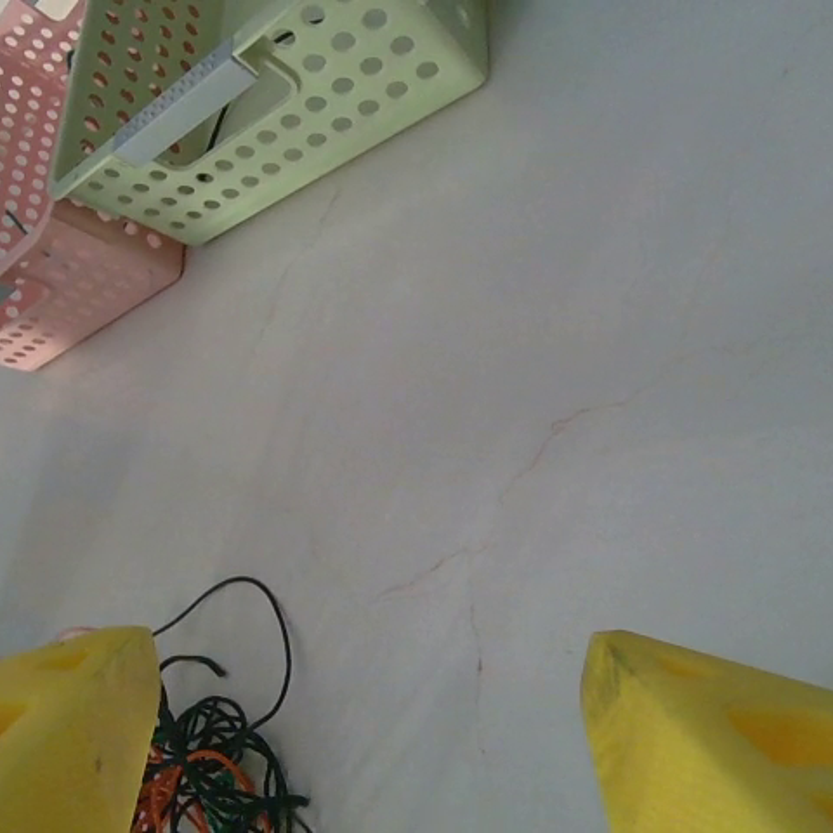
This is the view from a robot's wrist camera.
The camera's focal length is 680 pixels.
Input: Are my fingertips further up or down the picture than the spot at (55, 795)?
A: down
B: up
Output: B
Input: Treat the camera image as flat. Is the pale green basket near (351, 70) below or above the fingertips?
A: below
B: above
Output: B
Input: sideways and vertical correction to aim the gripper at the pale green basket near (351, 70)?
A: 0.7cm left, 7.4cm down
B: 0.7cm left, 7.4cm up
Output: B
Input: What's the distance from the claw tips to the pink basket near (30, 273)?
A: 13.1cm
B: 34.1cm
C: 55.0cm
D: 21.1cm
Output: B
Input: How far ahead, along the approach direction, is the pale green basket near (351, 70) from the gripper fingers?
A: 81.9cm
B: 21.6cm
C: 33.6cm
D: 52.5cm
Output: B
